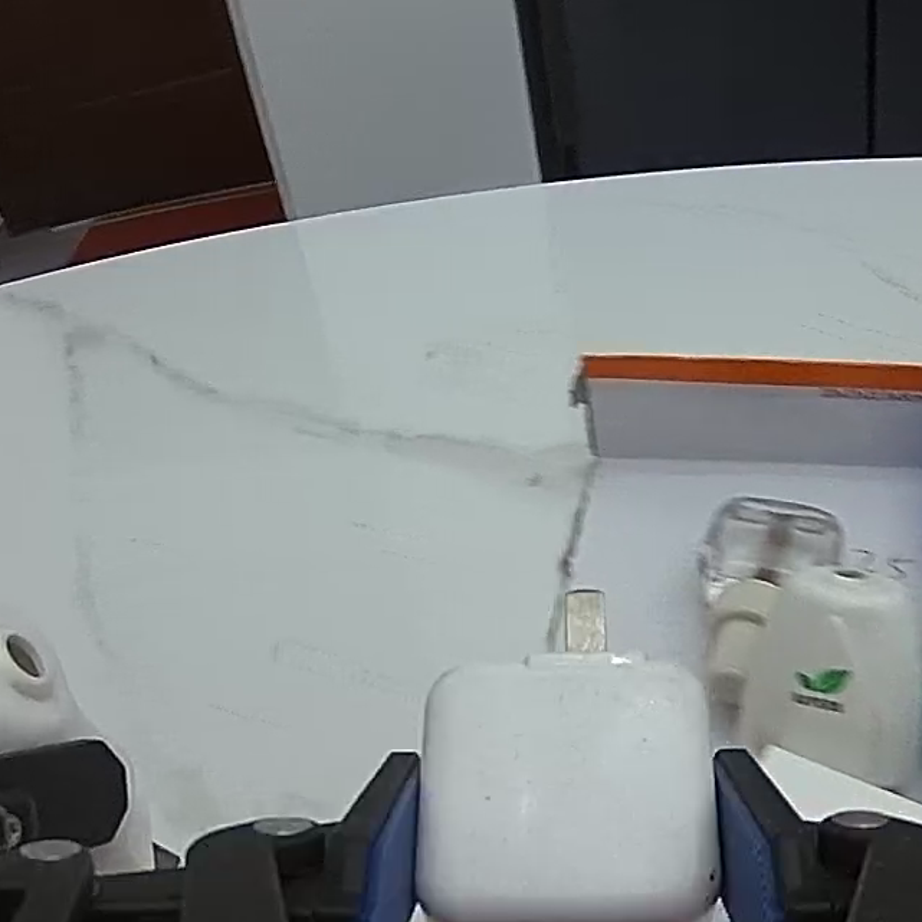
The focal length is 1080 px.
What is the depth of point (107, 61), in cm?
207.4
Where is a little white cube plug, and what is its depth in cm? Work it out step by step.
Location: (566, 774)
Edge pixels: (422, 781), (712, 781)
Apparent span = 712 − 422 = 290 px
Real span ≈ 3.5 cm
Depth = focal length × real span / apparent span = 1080 × 3.5 / 290 = 13.0 cm
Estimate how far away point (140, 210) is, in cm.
233.9
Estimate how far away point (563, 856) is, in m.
0.118
